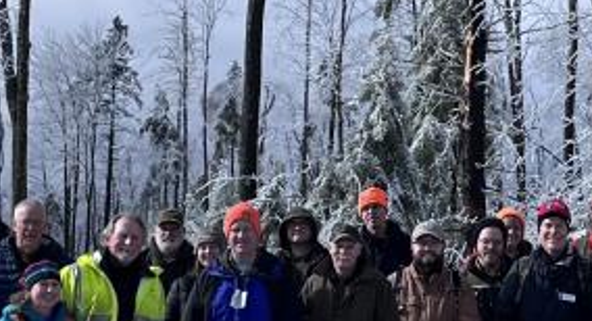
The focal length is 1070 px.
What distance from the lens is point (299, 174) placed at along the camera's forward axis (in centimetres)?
1745

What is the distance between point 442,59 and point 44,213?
13337mm

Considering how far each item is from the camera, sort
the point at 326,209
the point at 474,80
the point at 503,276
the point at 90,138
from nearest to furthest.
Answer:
the point at 503,276, the point at 474,80, the point at 326,209, the point at 90,138

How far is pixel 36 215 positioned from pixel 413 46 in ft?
48.1

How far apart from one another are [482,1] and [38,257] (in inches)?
346

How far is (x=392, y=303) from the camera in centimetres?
633

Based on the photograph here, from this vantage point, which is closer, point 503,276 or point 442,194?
point 503,276

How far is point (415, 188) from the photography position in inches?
715

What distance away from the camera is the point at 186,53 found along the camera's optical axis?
3961 cm

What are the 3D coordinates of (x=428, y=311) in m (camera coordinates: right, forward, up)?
(0.83, 6.61, -0.95)

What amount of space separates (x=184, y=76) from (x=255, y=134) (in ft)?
82.6

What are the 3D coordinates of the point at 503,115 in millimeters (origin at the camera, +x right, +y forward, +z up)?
(3405, 17487, 732)

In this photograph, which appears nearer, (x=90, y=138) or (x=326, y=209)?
(x=326, y=209)

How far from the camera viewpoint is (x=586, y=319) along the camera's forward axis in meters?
6.46

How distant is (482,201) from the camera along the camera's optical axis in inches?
542

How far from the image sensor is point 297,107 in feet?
125

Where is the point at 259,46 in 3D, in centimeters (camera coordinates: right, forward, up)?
(-50, 1520, 158)

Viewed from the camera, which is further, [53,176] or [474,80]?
[53,176]

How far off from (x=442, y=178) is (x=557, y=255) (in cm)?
1250

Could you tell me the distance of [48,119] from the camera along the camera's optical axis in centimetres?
4947

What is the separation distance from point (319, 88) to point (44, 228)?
2791 cm

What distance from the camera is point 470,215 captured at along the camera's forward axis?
13.6 m

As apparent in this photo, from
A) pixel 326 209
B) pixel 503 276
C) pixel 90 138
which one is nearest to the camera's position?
pixel 503 276
